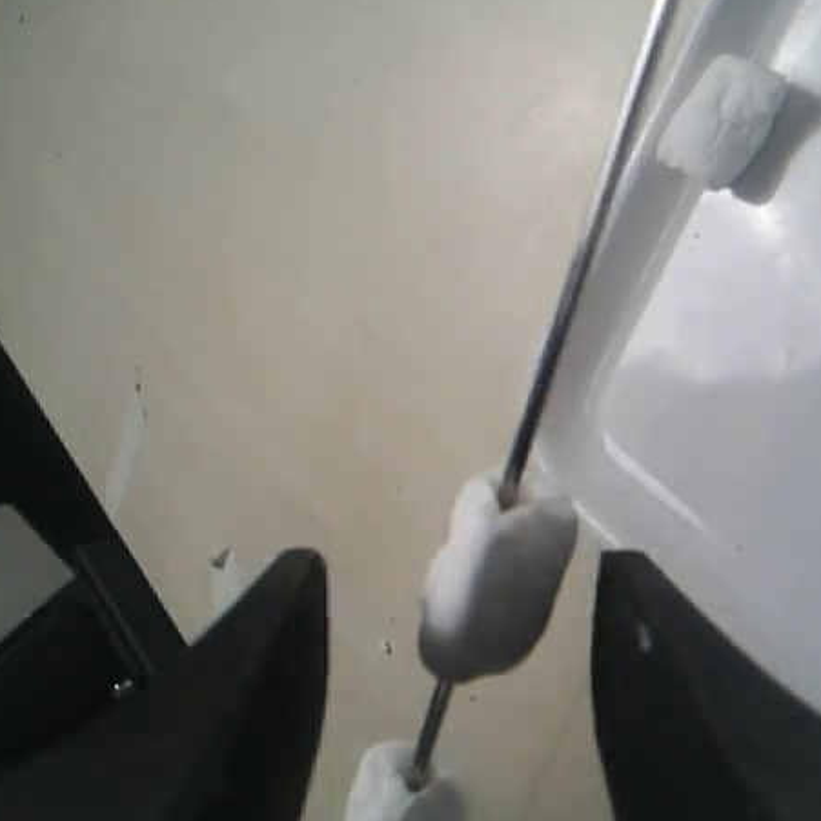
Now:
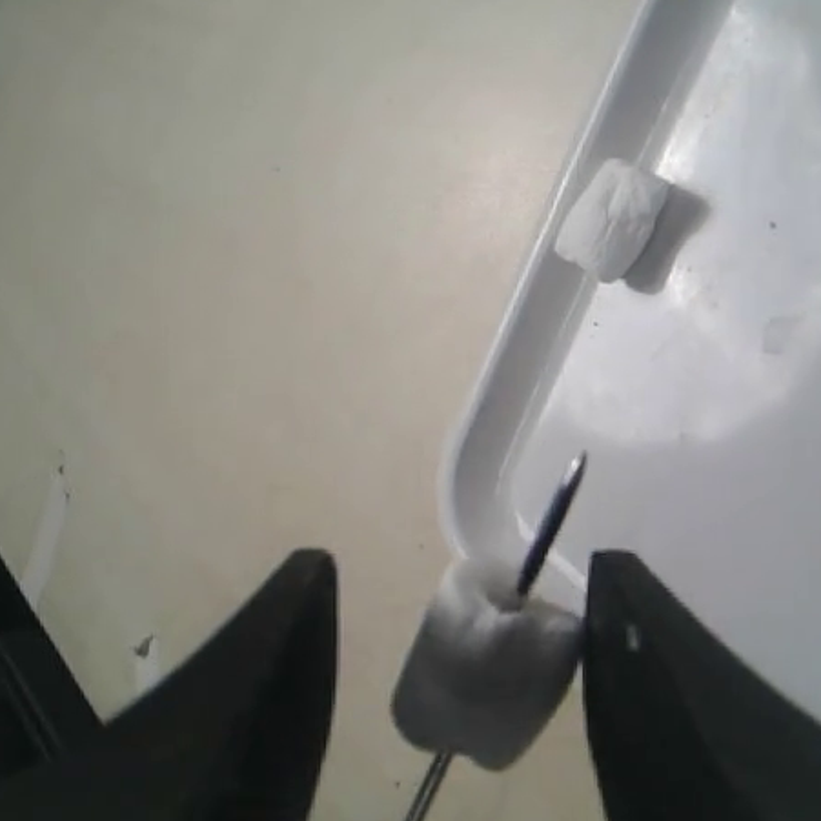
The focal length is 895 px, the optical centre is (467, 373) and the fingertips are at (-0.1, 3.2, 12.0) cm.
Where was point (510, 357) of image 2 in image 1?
[603, 271]
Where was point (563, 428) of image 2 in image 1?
[657, 344]
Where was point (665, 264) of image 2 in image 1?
[779, 169]
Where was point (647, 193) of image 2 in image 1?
[763, 92]
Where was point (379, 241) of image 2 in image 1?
[462, 154]
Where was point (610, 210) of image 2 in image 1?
[723, 110]
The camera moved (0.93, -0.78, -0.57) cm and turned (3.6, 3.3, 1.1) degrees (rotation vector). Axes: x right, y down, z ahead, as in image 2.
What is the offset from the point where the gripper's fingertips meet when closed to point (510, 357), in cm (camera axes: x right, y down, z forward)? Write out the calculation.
Match in image 1: (603, 271)
Lens distortion: small
Corrected for the turn = (603, 271) rotated by (-3.6, -3.3, -1.1) degrees = (549, 326)
Disparity in x = 549 − 510 = 39 px
Pixels from centre = 549 − 467 = 82 px
Depth = (focal length × move right − pixels from centre × move ahead) / disparity = (895 × 0.93 − 82 × (-0.57)) / 39 = (832.35 − (-46.74)) / 39 = 879.09 / 39 = 22.5 cm
Right of the camera = (x − centre x) × depth / focal length = (510 − 467) × 22.5 / 895 = 1.1 cm
Down from the camera = (y − centre y) × depth / focal length = (357 − 373) × 22.5 / 895 = -0.4 cm
Offset = (right, down, depth) − fingertips = (1.1, -0.4, 22.5) − (-0.1, 3.2, 12.0) = (1.2, -3.6, 10.5) cm
Between the fingers? no
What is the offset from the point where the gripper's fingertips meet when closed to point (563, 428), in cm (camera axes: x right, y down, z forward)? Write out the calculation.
Match in image 1: (657, 344)
Lens distortion: small
Corrected for the turn = (657, 344) rotated by (-3.6, -3.3, -1.1) degrees = (604, 397)
Disparity in x = 604 − 563 = 41 px
Pixels from centre = 604 − 467 = 137 px
Depth = (focal length × move right − pixels from centre × move ahead) / disparity = (895 × 0.93 − 137 × (-0.57)) / 41 = (832.35 − (-78.09)) / 41 = 910.44 / 41 = 22.2 cm
Right of the camera = (x − centre x) × depth / focal length = (563 − 467) × 22.2 / 895 = 2.4 cm
Down from the camera = (y − centre y) × depth / focal length = (428 − 373) × 22.2 / 895 = 1.4 cm
Offset = (right, down, depth) − fingertips = (2.4, 1.4, 22.2) − (-0.1, 3.2, 12.0) = (2.5, -1.8, 10.2) cm
Between the fingers? no
